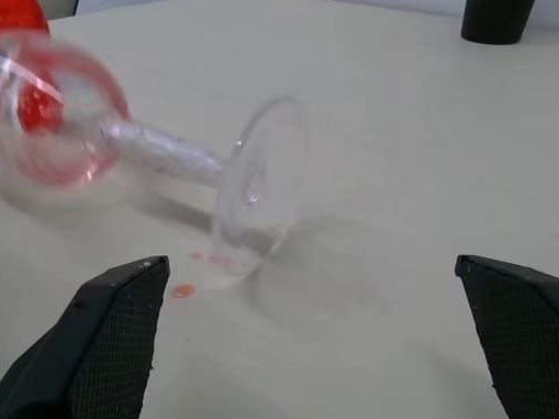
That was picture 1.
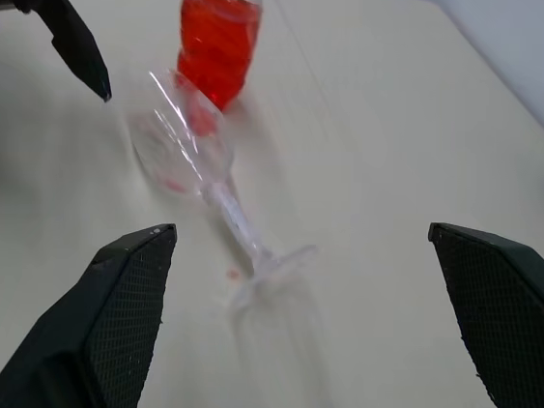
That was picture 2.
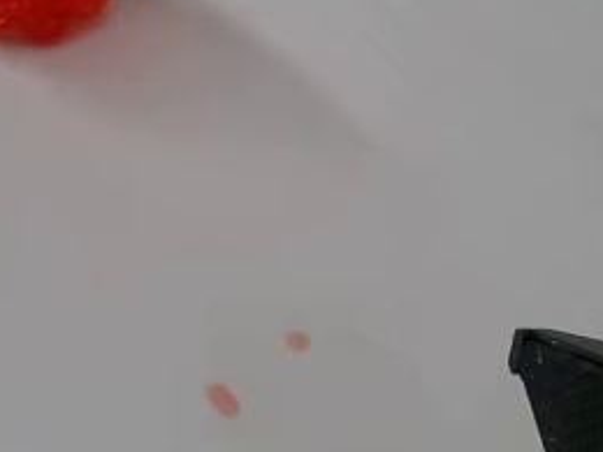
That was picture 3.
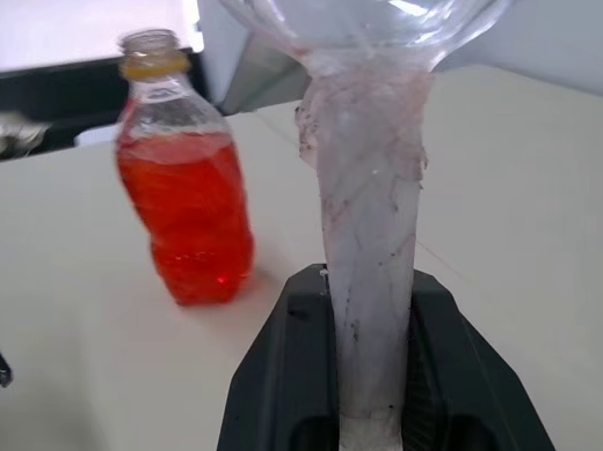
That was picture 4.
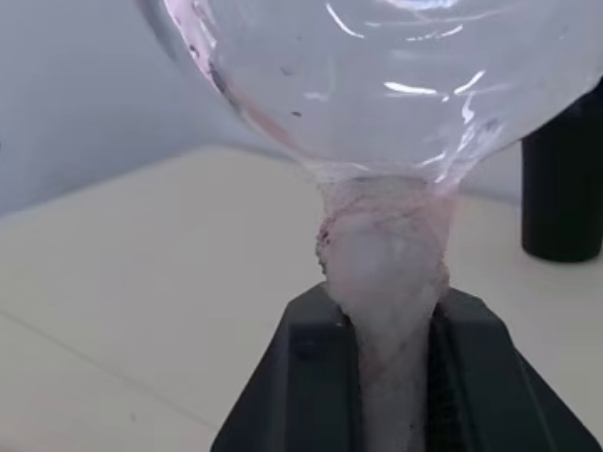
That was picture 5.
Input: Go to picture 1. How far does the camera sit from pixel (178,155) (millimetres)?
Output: 209 millimeters
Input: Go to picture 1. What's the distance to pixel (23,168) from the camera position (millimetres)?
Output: 212 millimeters
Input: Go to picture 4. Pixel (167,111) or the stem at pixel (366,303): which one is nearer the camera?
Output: The stem at pixel (366,303)
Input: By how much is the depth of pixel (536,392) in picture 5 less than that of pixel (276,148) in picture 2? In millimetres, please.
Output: 301 millimeters
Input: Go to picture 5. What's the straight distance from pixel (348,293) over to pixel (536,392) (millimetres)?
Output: 24 millimeters
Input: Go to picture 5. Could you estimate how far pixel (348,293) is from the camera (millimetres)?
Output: 79 millimeters
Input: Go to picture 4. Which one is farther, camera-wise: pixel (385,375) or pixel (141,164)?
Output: Pixel (141,164)
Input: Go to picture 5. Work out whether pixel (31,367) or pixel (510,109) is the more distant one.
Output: Pixel (31,367)
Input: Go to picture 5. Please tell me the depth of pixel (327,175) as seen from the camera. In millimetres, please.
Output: 93 millimeters
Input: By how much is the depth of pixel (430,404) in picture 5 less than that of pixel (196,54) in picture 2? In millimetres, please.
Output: 227 millimeters
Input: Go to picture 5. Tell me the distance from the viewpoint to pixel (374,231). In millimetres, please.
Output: 78 millimeters
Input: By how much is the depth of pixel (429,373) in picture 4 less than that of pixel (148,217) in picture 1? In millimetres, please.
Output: 165 millimeters
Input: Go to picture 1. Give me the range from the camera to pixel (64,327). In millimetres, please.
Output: 65 millimeters
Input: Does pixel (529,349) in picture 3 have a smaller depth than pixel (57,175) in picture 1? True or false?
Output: True
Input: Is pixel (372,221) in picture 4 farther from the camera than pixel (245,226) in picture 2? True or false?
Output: False
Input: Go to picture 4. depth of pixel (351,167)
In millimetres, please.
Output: 66 millimeters
